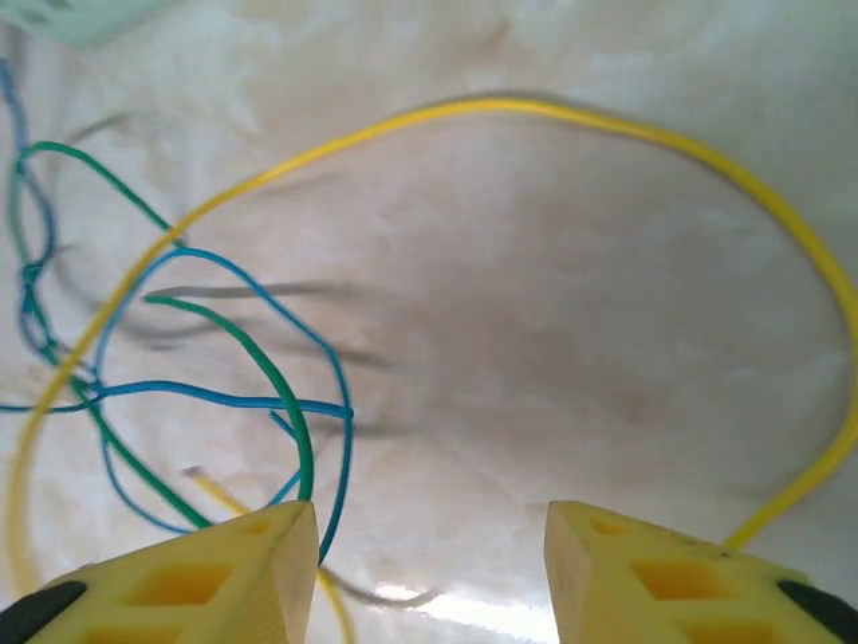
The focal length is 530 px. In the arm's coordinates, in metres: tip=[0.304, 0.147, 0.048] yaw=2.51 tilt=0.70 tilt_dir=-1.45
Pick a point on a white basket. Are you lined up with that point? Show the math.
White basket: pixel (75, 23)
Spot straight below the gripper: (511, 480)
Offset right in the image ≈ -0.162 m
Offset up in the image ≈ 0.153 m
Image right, in the arm's axes = (cos(yaw), sin(yaw)) = (cos(2.51), sin(2.51)) = (-0.807, 0.590)
Image up, in the arm's axes = (-sin(yaw), cos(yaw)) = (-0.590, -0.807)
Move = offset right × image right + offset up × image up = -0.162 × (-0.807, 0.590) + 0.153 × (-0.590, -0.807) = (0.040, -0.219) m
Goal = tip + move = (0.304, 0.147) + (0.040, -0.219) = (0.344, -0.072) m
Length of the move = √(0.040² + (-0.219)²) = 0.223 m
Lined up (within 0.02 m)? 0.223 ≥ 0.02, so no
